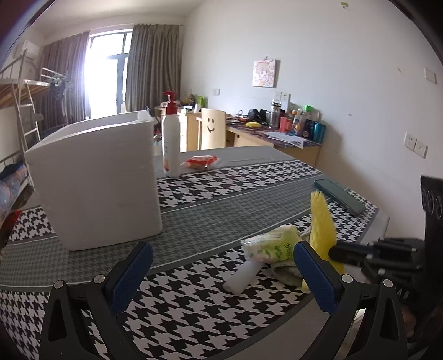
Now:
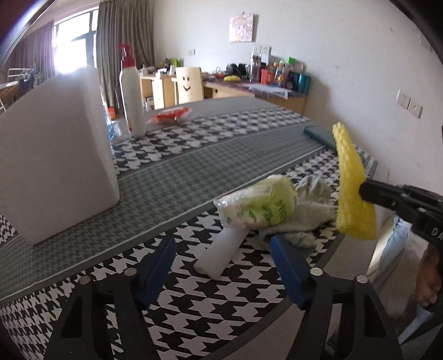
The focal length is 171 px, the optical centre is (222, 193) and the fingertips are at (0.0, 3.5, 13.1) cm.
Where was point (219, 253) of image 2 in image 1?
[241, 278]
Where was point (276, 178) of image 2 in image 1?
[287, 227]
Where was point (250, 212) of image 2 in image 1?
[266, 250]
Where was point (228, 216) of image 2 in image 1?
[251, 252]
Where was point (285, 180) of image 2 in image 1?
[293, 229]
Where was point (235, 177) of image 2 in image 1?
[255, 224]
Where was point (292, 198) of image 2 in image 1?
[297, 243]
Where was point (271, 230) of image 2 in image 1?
[280, 264]
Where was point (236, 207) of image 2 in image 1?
[257, 247]
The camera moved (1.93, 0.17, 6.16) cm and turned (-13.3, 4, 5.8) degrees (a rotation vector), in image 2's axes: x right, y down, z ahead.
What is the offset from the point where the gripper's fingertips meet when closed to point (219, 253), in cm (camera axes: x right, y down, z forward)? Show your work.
Match in image 1: (241, 278)
Lens distortion: too large to triangulate
Depth by eye ≈ 13.3 cm
Right of the camera ≈ -0.2 cm
Down from the camera ≈ 4.9 cm
Offset = (right, down, depth) - fingertips = (-0.2, 4.9, 13.3) - (0.0, 3.5, 13.1) = (-0.2, 1.4, 0.2) cm
Between the fingers? maybe
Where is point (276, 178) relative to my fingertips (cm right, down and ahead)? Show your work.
Match in image 1: (287, 227)
Lens distortion: small
With the camera's turn undone = (287, 227) rotated by (13.3, -4, -5.8) degrees = (274, 181)
Shift in y = 181 - 178 = 3 px, too small to triangulate
Depth by eye ≈ 15.3 cm
Right of the camera ≈ 5.0 cm
Down from the camera ≈ -1.4 cm
Offset = (right, down, depth) - fingertips = (5.0, -1.4, 15.3) - (0.0, 3.5, 13.1) = (5.0, -4.9, 2.2) cm
Between the fingers? no
